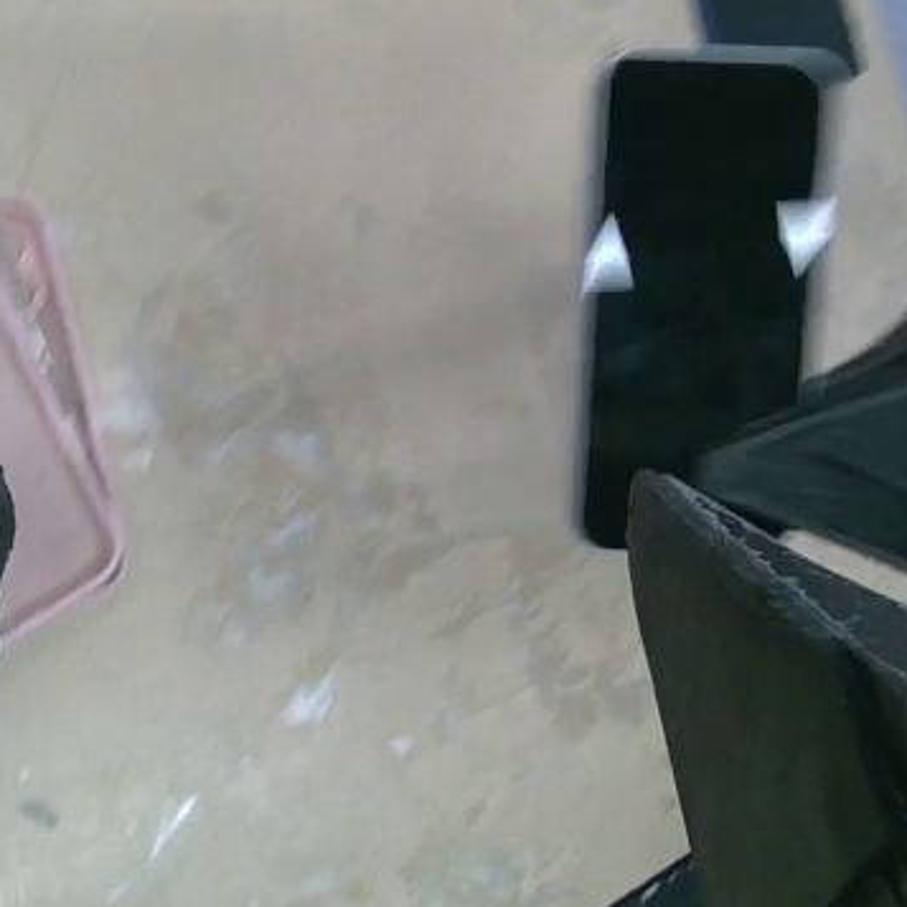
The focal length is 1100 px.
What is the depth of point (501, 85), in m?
0.561
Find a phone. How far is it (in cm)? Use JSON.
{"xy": [707, 113], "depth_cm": 30.1}
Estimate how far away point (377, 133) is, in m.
0.512
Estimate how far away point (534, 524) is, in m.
0.517
